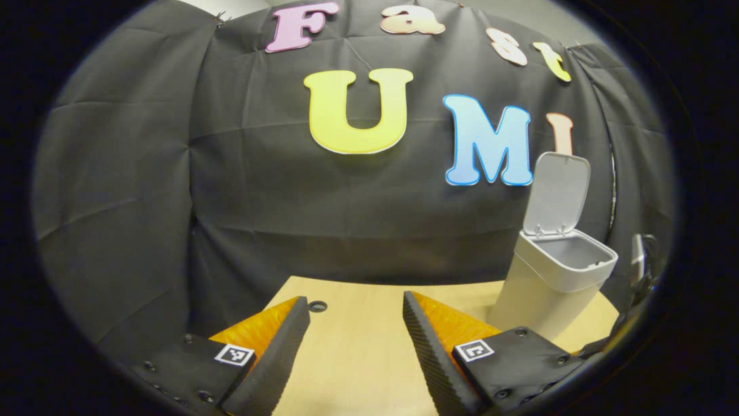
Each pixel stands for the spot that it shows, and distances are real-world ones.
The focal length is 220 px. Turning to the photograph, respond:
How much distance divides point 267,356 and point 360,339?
44.9 cm

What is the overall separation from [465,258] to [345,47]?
0.88 meters

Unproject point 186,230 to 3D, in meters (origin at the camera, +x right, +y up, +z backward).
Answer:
(-0.713, -0.111, -0.619)

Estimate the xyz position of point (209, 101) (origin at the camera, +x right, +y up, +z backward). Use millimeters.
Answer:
(-587, 453, -549)

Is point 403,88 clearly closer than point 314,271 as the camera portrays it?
Yes

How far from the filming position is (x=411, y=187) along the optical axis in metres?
0.61

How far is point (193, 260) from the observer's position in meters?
0.65

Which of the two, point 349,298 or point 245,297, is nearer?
point 349,298

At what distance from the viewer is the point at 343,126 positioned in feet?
1.88

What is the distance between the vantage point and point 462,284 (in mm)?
623

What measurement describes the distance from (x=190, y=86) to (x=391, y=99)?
80.8 centimetres

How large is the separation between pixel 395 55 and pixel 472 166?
464 mm

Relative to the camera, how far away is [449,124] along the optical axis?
56.9 centimetres

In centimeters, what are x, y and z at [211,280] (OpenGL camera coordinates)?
(-66.0, -36.1, -69.3)

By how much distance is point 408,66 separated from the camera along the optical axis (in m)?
0.53

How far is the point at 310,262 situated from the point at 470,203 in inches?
21.40

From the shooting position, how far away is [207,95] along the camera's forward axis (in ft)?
1.78

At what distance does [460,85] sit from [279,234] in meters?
0.79

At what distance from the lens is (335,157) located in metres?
0.59

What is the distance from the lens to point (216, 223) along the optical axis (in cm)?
64.2
